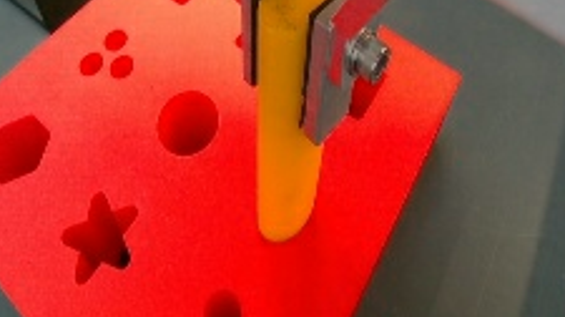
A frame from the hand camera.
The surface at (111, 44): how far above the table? 44 mm.
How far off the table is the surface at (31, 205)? 49 mm.
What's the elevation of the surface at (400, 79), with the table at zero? 49 mm.
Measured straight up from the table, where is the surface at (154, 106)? 49 mm.
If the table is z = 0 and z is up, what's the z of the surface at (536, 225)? 0 mm.
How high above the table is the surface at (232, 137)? 48 mm.
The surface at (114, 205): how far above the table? 49 mm.
